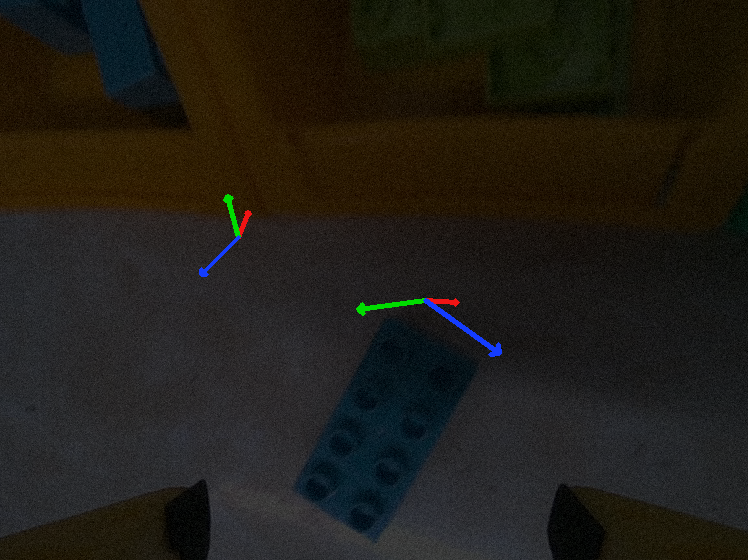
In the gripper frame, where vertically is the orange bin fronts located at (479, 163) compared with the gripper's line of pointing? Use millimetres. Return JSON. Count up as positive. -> {"up_mm": 52}
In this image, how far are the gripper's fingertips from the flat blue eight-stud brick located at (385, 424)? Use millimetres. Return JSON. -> {"answer_mm": 61}
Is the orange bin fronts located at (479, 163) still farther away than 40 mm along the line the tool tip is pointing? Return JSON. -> {"answer": true}
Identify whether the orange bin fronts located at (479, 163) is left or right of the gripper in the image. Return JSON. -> {"answer": "right"}
